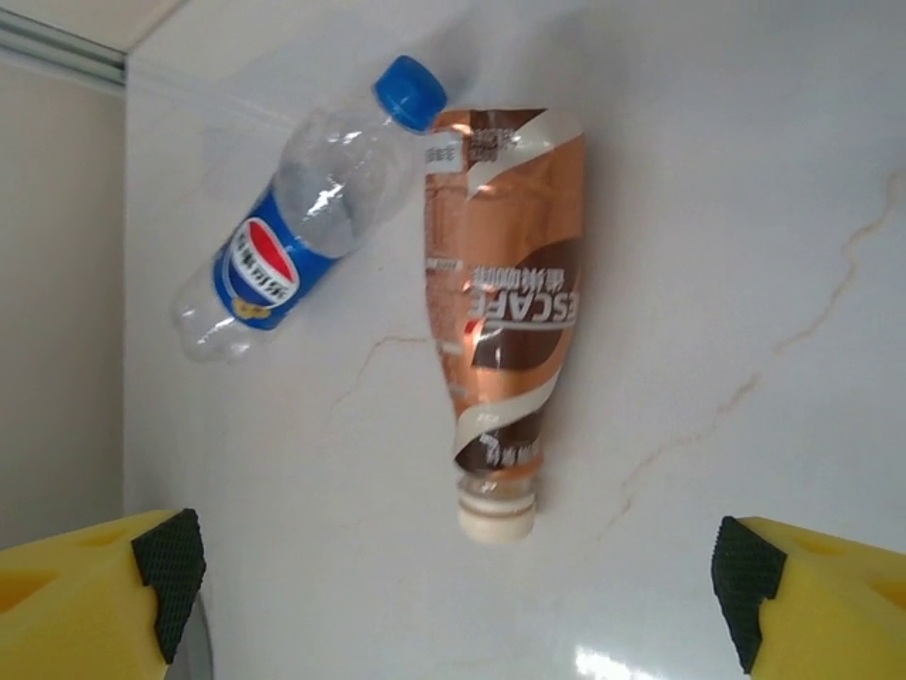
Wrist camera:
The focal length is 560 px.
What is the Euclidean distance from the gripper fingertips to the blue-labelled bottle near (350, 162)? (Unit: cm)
21.9

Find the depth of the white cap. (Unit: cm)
22.1

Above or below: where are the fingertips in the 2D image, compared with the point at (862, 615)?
above

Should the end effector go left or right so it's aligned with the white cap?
right

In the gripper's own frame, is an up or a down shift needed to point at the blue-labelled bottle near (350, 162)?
up

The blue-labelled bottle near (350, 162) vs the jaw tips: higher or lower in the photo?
higher

